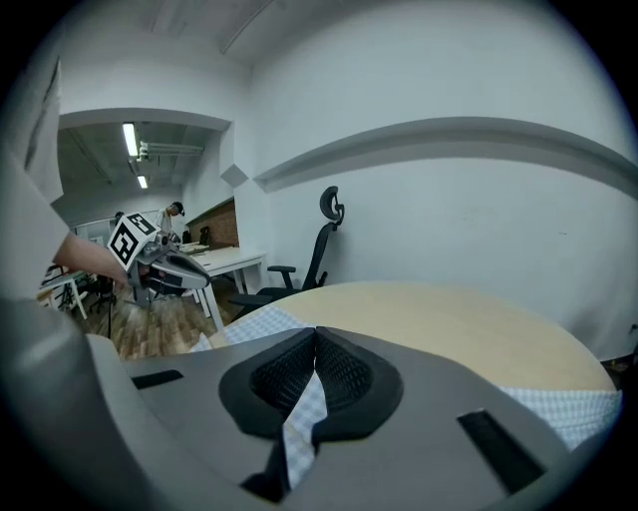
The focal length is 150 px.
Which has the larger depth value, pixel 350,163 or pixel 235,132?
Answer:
Pixel 235,132
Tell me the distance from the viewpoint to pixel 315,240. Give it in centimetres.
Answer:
120 cm
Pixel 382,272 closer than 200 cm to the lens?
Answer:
Yes
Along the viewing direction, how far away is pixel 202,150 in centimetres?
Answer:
241 cm
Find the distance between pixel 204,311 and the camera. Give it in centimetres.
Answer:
149 cm
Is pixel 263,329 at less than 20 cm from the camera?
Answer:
No
